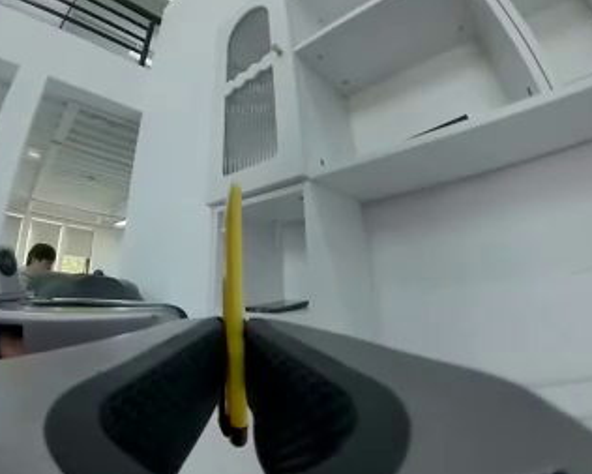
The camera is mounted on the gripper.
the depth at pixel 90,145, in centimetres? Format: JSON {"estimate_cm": 228.3}
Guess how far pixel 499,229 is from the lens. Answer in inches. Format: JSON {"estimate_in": 19.6}
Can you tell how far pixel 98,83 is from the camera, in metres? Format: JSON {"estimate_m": 1.445}
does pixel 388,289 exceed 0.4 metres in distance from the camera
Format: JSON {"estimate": true}
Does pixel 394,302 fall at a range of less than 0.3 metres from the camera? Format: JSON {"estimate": false}
